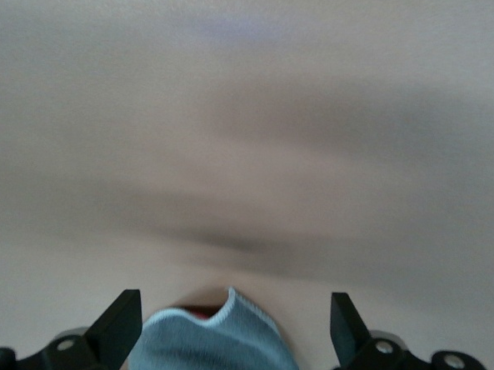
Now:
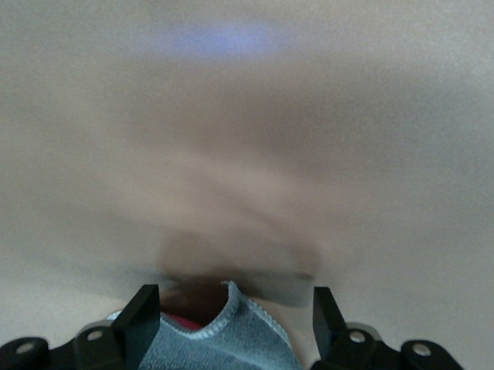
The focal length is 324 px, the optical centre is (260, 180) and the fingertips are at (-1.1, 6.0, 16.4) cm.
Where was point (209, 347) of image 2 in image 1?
[219, 332]
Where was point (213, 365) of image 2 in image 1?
[225, 348]
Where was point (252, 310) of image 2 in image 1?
[246, 306]
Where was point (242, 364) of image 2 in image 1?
[244, 346]
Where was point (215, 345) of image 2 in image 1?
[221, 330]
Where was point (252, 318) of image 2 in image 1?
[245, 311]
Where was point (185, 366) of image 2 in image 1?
[205, 348]
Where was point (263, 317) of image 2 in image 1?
[254, 310]
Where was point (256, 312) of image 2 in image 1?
[249, 307]
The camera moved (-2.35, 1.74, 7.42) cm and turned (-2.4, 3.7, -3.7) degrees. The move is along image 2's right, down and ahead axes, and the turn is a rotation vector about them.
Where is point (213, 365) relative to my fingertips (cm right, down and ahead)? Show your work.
Match in image 1: (225, 348)
Lens distortion: small
Corrected for the turn = (225, 348) rotated by (2.4, -3.7, 3.7) degrees = (194, 329)
Disparity in y = 329 - 365 = -36 px
Pixels from centre = 329 - 180 = 149 px
Depth = (focal length · move down - pixels from centre · move ahead) / disparity = (324 · 1.74 - 149 · 7.42) / (-36) = (563.76 - 1105.58) / (-36) = -541.82 / (-36) = 15.1 cm
Right of the camera = (x - centre x) · depth / focal length = (213 - 260) · 15.1 / 324 = -2.2 cm
Down from the camera = (y - centre y) · depth / focal length = (365 - 180) · 15.1 / 324 = 8.6 cm
From the fingertips = (right, down, depth) - fingertips = (-2.2, 8.6, 15.1) - (-1.1, 6.0, 16.4) = (-1.1, 2.6, -1.3) cm
Would closing now pinch that exact spot? no
